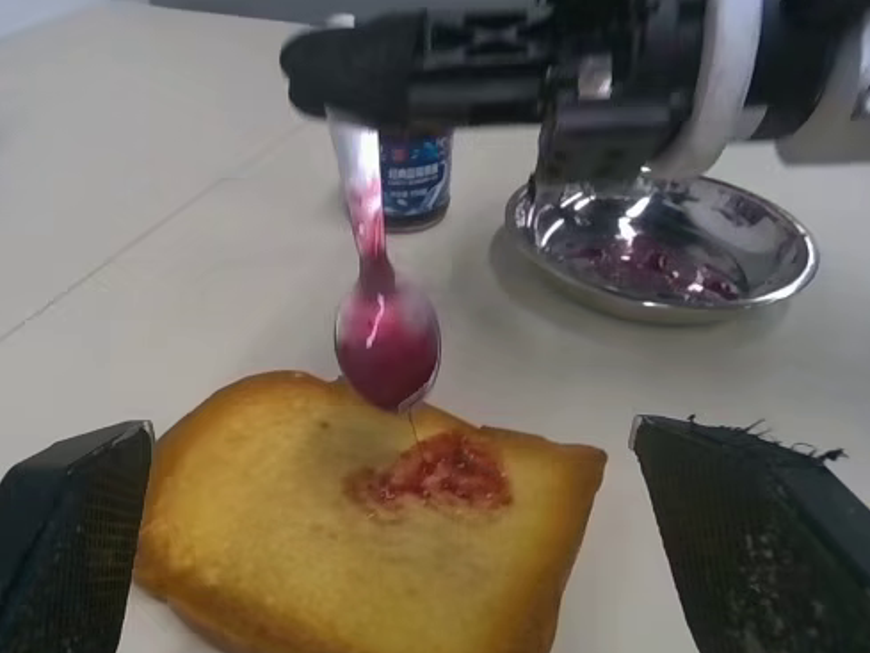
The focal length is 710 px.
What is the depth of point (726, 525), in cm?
7.9
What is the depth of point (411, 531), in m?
0.202
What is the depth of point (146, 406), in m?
0.283
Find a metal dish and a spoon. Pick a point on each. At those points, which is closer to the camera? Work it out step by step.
Metal dish: pixel (700, 251), depth ≈ 34.0 cm
Spoon: pixel (386, 331), depth ≈ 20.6 cm
Depths: 20.6 < 34.0
Closer to the camera: spoon
